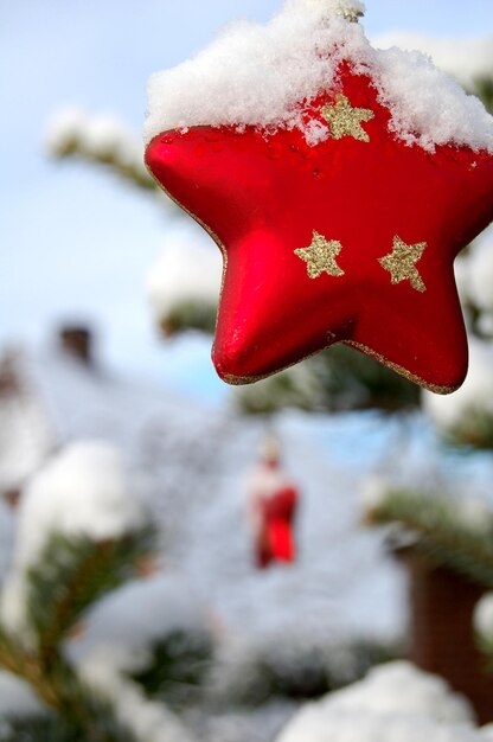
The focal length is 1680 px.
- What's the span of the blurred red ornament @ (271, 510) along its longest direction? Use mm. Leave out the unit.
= 71
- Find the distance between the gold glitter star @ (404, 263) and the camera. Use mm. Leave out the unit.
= 440
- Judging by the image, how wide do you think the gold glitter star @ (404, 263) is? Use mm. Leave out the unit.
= 12
